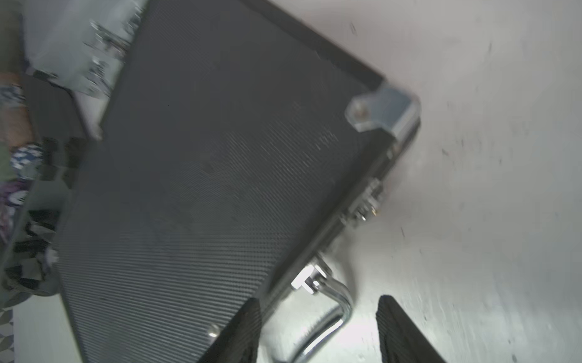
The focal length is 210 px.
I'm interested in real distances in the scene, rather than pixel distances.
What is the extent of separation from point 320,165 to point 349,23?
0.119 m

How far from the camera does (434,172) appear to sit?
0.413 feet

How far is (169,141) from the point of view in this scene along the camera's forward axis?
140 millimetres

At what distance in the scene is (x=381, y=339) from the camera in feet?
0.262

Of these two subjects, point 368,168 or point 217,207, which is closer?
point 368,168

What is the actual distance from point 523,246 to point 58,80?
0.463m

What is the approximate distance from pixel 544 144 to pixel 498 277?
0.069m

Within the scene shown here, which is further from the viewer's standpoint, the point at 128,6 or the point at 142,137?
the point at 128,6

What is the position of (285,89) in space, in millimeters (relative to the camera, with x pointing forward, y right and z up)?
(108, -2, 44)

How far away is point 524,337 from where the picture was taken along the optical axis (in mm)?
103

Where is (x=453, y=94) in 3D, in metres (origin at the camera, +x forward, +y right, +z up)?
(0.124, 0.098, 0.049)

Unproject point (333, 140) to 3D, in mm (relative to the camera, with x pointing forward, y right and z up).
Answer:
(96, 20, 17)

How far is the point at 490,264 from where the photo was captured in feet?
0.362

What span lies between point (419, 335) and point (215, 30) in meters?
0.168

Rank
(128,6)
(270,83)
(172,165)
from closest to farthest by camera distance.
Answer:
(270,83), (172,165), (128,6)

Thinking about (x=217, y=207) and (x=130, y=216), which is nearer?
(x=217, y=207)

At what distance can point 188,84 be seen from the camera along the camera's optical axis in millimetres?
136

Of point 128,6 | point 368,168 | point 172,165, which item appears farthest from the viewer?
point 128,6

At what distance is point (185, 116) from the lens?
0.135 m

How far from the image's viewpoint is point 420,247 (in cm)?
12.6

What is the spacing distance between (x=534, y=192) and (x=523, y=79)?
0.057 meters

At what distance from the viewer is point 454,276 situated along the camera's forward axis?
0.117m

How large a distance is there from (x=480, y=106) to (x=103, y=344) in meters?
0.291
